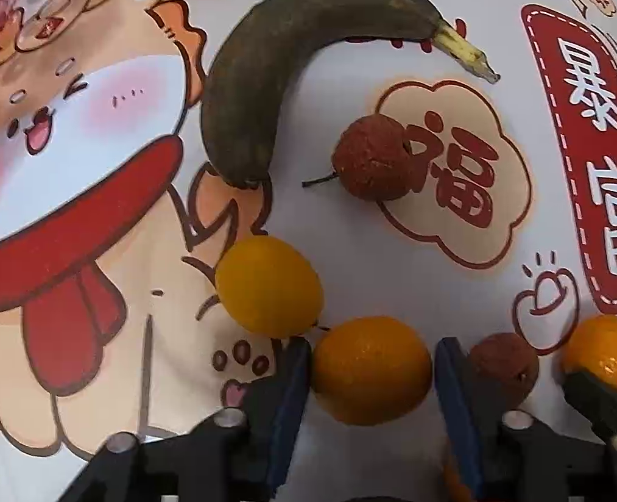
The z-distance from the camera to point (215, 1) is 158 mm.
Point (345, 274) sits 143 mm from the camera.
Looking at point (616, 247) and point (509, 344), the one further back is point (616, 247).
